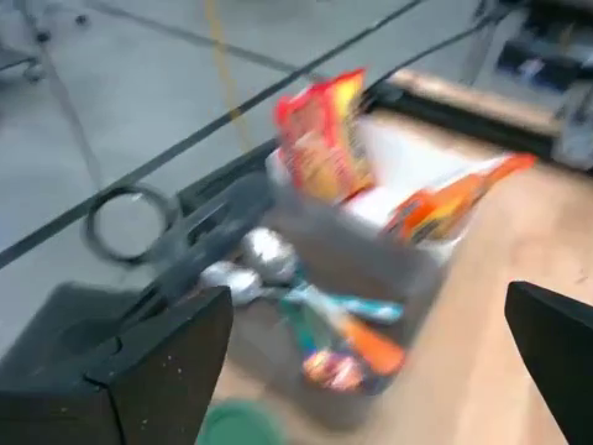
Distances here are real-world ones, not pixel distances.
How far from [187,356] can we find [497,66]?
3.19m

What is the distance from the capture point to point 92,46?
294.2 centimetres

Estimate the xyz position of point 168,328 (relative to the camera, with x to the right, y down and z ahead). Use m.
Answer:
(-0.025, 0.021, 0.080)

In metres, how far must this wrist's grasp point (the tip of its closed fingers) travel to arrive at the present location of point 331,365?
0.21

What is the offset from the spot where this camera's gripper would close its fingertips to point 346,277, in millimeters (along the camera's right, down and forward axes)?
(29, 33, 275)

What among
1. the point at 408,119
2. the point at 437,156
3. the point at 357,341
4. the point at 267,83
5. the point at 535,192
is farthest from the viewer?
the point at 267,83

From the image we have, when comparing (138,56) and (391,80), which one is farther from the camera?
(138,56)

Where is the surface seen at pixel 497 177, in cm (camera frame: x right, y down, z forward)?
(17.4, -3.9, 33.3)

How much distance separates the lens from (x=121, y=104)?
2.37 meters

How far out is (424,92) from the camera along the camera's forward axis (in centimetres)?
65.9

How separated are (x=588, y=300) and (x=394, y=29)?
355.8 centimetres

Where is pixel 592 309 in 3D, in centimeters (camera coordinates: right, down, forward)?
(6.3, 1.9, 7.9)

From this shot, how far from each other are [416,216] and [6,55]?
306.9 centimetres

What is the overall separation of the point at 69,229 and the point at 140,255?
381mm

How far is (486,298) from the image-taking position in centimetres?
37.3

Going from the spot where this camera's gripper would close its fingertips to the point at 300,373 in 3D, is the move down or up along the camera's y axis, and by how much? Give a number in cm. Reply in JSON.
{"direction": "down", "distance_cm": 9.9}

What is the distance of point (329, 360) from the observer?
11.80 inches

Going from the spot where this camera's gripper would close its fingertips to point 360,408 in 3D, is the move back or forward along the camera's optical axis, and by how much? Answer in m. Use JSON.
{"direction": "forward", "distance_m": 0.188}

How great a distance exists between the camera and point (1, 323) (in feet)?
4.24

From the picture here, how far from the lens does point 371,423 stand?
290 mm

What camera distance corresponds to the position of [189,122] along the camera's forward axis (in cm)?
224.0

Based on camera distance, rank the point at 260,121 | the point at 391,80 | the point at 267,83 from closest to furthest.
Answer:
the point at 391,80 < the point at 260,121 < the point at 267,83

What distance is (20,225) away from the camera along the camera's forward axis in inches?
64.33

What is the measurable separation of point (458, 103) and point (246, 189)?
17.54 inches

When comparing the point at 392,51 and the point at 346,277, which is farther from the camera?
the point at 392,51

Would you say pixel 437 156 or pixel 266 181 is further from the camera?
pixel 437 156

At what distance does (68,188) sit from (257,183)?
1710 mm
